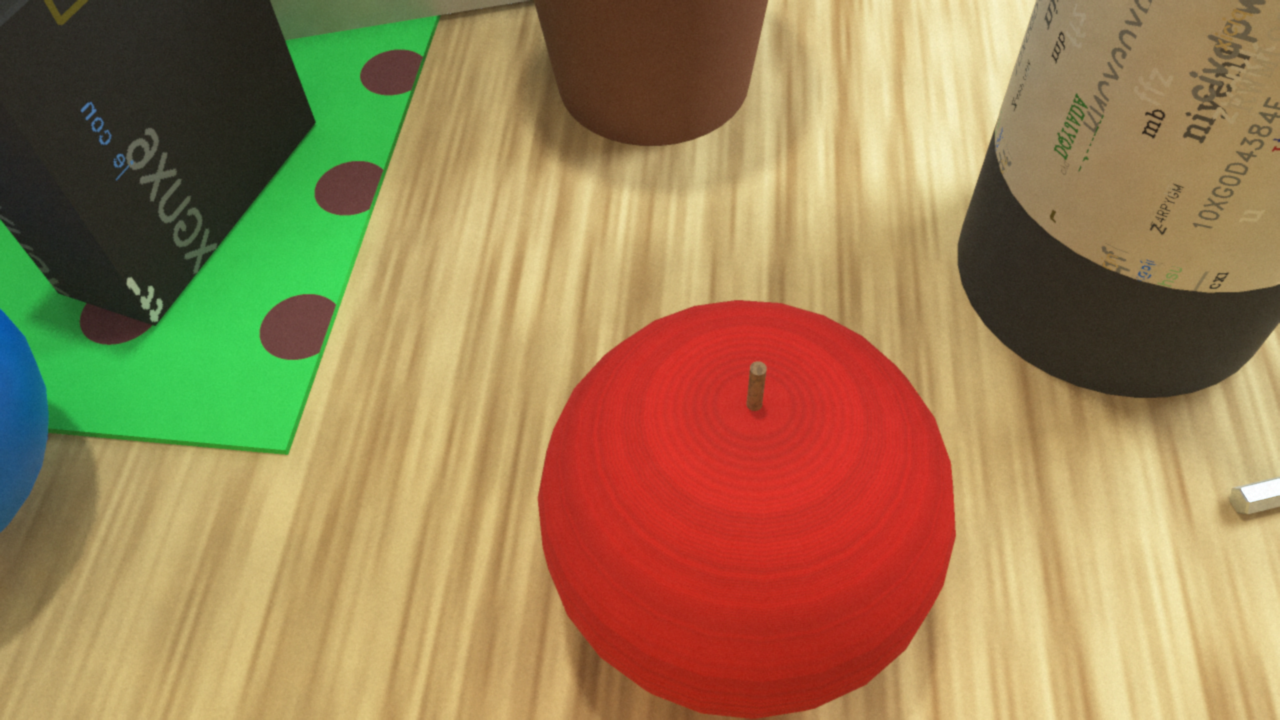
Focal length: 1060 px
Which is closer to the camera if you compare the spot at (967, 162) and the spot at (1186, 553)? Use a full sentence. Out of the spot at (967, 162) and the spot at (1186, 553), closest to the camera is the spot at (1186, 553).
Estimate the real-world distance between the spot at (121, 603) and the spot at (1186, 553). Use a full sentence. distance from the spot at (121, 603) to the spot at (1186, 553) is roughly 22.6 centimeters
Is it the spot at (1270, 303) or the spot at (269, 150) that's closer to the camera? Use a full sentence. From the camera's viewpoint, the closer of the spot at (1270, 303) and the spot at (269, 150) is the spot at (1270, 303).
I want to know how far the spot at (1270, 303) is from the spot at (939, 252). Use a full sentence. Measured in 3D, the distance from the spot at (1270, 303) to the spot at (939, 252) is 7.7 centimeters.
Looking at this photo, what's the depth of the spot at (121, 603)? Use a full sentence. Seen from the camera, the spot at (121, 603) lies at a depth of 22.6 centimeters.
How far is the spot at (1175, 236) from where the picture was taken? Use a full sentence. Along the camera's viewing axis, the spot at (1175, 236) is 20.4 centimeters out.
